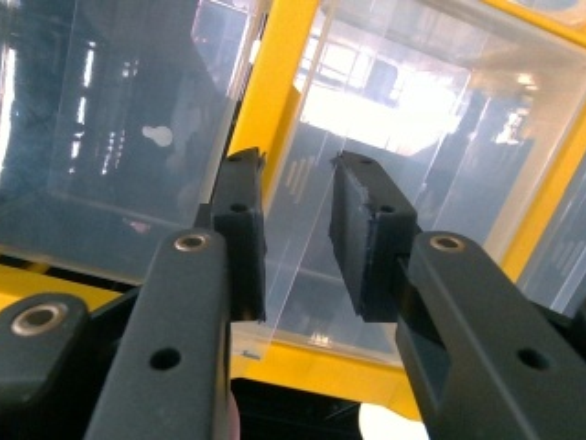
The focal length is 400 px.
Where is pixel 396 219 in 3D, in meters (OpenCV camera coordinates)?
(0.023, 0.000, 0.088)

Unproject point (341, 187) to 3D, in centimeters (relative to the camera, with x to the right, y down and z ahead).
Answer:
(1.3, -0.9, 10.9)

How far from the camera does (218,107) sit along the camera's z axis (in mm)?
120

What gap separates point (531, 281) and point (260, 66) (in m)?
0.115

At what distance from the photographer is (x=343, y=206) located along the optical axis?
0.350ft

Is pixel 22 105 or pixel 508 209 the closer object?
pixel 22 105

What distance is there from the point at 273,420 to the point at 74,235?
124.5 centimetres

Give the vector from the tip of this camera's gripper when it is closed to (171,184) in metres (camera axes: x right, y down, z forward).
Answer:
(-0.038, -0.007, 0.016)

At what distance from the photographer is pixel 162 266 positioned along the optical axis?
71 millimetres

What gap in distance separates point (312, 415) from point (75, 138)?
132.4 centimetres

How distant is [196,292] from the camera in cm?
6.5

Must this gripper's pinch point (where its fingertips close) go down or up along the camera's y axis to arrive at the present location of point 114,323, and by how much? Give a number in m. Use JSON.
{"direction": "down", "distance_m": 0.024}

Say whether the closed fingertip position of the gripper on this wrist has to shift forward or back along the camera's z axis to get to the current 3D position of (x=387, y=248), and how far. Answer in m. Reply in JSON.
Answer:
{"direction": "back", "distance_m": 0.017}

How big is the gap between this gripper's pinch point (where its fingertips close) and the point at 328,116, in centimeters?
3.1

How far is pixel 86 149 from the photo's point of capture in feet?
0.388

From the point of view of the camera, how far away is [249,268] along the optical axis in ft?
0.290

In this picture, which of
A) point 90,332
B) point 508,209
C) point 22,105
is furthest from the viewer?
point 508,209

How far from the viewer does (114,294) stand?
12.7cm

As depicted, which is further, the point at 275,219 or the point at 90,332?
the point at 275,219

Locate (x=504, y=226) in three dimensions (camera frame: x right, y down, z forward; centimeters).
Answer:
(7.0, 0.2, 13.5)

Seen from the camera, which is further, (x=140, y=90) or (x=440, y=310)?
(x=140, y=90)

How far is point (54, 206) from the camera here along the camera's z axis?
0.394 ft

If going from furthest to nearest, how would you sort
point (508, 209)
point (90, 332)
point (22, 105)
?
point (508, 209), point (22, 105), point (90, 332)

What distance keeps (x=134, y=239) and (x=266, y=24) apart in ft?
0.251

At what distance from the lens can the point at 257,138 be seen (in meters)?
0.114

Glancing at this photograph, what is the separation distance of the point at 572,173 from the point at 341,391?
105mm

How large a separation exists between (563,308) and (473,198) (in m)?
0.051
